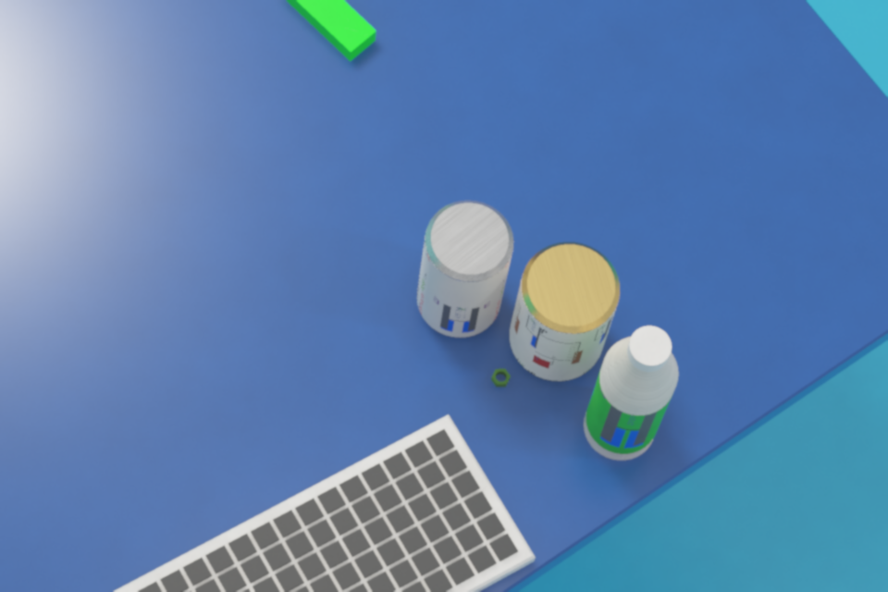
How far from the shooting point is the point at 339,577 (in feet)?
6.153

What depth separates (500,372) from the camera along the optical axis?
6.427ft

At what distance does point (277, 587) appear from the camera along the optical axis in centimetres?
186.9

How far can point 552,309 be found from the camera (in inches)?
73.52

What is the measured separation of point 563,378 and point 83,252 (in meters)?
0.389

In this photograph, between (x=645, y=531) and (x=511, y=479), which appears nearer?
(x=511, y=479)

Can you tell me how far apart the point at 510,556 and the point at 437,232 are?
9.82 inches

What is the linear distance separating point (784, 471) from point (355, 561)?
0.924 m

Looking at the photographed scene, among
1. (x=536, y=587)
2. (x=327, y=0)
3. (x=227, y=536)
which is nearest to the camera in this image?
(x=227, y=536)

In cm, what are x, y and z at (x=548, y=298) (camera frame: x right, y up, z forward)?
(7.8, -0.2, 187.1)

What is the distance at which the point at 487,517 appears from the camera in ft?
6.235

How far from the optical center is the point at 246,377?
6.394 ft

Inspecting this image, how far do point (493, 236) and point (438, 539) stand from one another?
0.232 meters

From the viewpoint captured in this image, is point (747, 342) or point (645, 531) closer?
point (747, 342)

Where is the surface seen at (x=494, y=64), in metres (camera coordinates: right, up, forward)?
(0.041, 0.190, 2.066)

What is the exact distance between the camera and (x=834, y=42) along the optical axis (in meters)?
2.094

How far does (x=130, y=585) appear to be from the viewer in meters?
1.866
